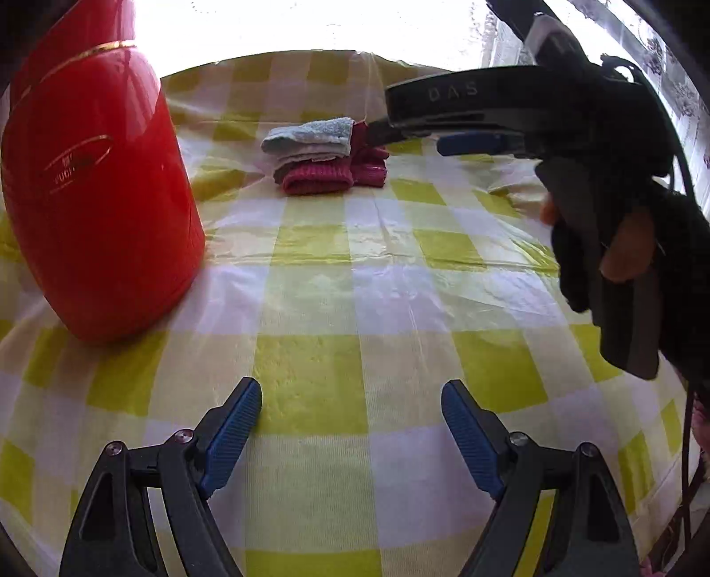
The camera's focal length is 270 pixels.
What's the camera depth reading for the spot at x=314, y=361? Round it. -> 5 inches
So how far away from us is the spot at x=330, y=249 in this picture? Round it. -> 8 inches
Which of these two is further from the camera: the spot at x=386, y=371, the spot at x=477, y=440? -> The spot at x=386, y=371
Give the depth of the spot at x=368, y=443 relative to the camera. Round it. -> 4 inches
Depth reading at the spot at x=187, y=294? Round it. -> 6 inches
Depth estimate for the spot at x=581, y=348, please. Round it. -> 6 inches
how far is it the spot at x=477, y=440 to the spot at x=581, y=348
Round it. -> 6 inches
